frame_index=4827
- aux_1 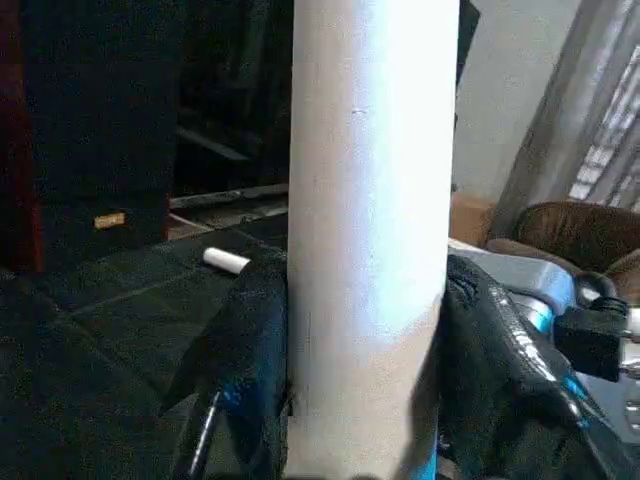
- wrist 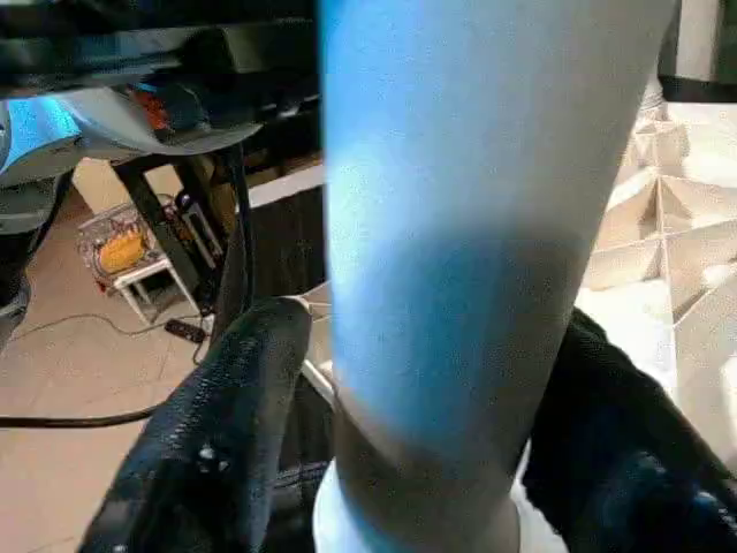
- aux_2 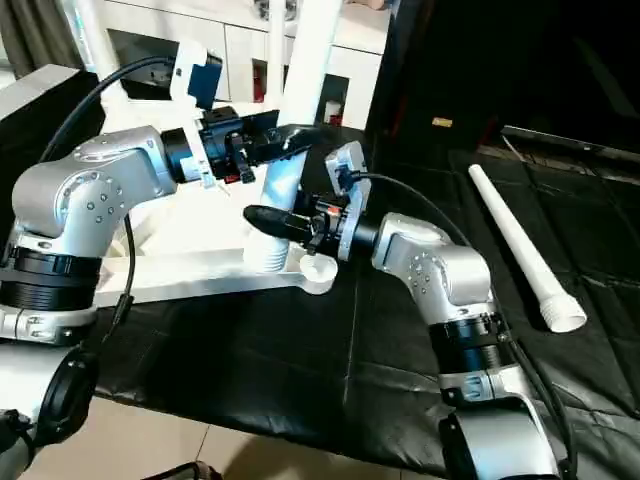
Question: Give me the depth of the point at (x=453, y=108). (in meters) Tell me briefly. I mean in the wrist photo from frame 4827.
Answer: The point at (x=453, y=108) sits 0.050 metres from the camera.

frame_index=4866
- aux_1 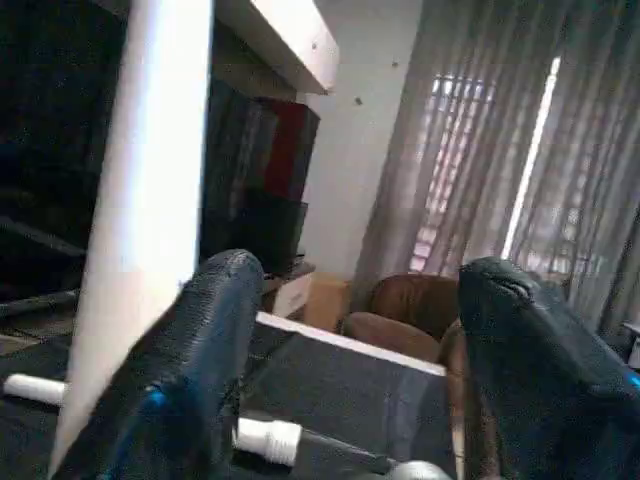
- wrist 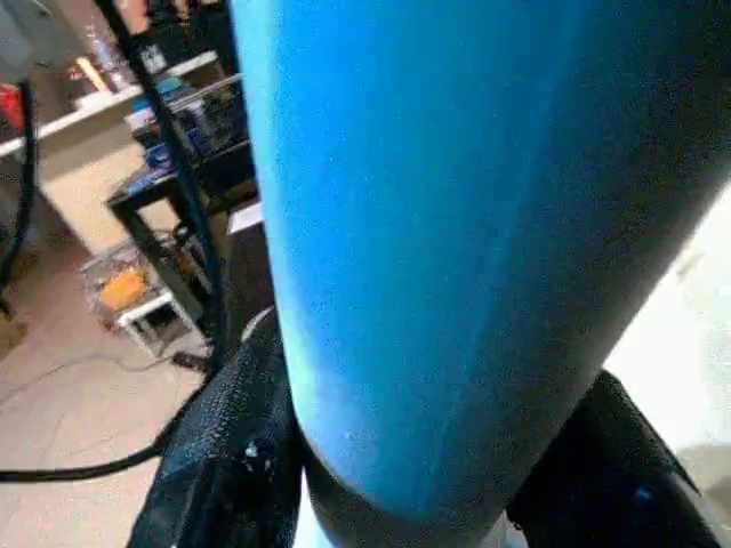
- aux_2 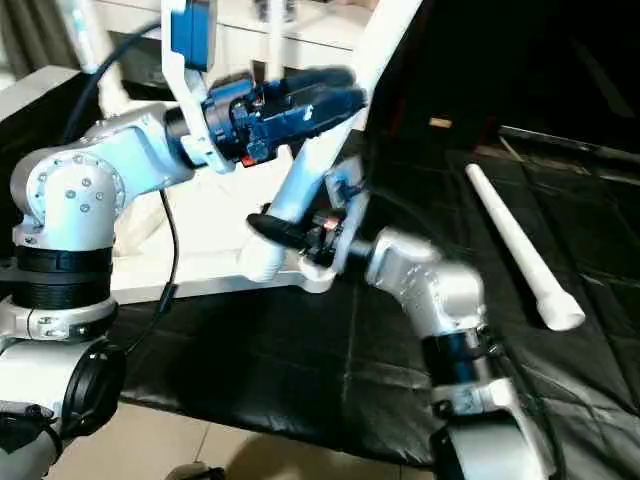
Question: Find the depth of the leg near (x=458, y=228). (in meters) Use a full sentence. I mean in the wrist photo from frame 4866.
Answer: The leg near (x=458, y=228) has a depth from the camera of 0.038 metres.

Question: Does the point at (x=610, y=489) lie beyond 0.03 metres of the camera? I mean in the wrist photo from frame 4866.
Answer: yes

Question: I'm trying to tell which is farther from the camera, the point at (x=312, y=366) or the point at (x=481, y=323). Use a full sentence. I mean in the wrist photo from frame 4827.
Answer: Of the point at (x=312, y=366) and the point at (x=481, y=323), the one sitting further away is the point at (x=312, y=366).

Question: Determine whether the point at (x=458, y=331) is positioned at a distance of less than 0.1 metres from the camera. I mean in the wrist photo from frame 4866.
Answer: yes

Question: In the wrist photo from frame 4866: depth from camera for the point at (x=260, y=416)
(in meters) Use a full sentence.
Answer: The z-distance from the camera to the point at (x=260, y=416) is 0.066 metres.

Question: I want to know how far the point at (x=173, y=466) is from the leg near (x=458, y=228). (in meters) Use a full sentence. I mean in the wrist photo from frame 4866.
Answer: The 3D distance between the point at (x=173, y=466) and the leg near (x=458, y=228) comes to 0.050 metres.

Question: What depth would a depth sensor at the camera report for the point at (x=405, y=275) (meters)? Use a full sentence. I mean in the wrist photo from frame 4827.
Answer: The z-distance from the camera to the point at (x=405, y=275) is 0.061 metres.

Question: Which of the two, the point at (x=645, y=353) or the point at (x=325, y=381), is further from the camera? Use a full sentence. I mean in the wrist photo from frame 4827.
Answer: Of the point at (x=645, y=353) and the point at (x=325, y=381), the one sitting further away is the point at (x=325, y=381).

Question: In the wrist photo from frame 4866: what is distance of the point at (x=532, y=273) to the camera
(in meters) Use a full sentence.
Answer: The image puts the point at (x=532, y=273) at a depth of 0.040 metres.

